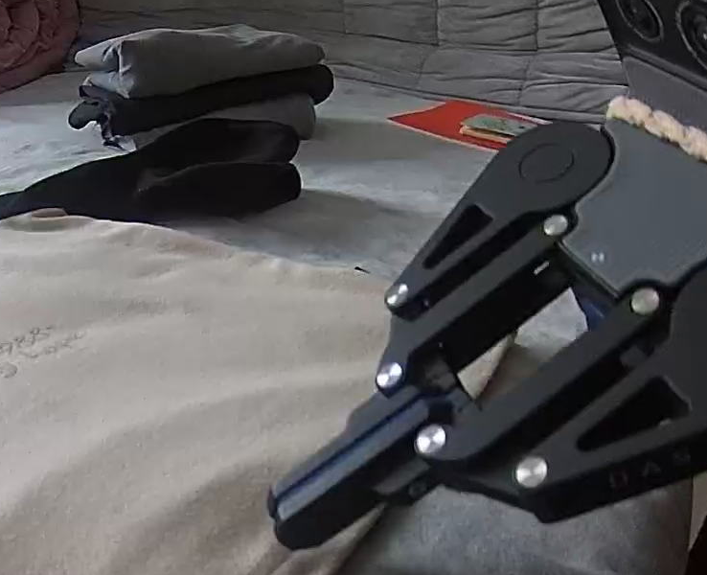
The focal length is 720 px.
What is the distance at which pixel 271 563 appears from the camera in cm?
17.9

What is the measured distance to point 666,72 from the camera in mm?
183

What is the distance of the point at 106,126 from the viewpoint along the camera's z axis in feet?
2.134

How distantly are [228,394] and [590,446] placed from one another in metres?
0.147

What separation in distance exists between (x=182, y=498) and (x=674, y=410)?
139mm

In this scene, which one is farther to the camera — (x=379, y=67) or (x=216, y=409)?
(x=379, y=67)

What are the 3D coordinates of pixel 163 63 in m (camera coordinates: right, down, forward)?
(-0.160, -0.208, 0.613)

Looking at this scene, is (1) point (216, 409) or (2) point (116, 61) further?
(2) point (116, 61)

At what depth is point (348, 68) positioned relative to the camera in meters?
0.998

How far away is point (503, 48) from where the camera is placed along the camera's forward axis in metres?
0.936

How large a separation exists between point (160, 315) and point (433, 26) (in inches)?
30.98

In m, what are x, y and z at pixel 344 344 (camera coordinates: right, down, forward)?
(-0.004, 0.024, 0.306)

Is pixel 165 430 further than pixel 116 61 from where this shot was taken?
No

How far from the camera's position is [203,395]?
0.849 ft

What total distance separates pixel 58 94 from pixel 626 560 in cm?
97.1

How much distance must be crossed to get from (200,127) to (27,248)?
0.543 ft

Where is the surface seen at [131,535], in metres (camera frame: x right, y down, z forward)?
(-0.061, 0.068, 0.183)

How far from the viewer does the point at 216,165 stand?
16.92 inches

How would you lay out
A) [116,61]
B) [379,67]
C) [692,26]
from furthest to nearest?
[379,67] → [116,61] → [692,26]

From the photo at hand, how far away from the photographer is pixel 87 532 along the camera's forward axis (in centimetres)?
18.2

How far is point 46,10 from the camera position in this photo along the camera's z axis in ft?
3.807

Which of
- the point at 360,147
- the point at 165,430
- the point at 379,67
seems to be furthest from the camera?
the point at 379,67

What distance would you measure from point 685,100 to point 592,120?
2.453 ft
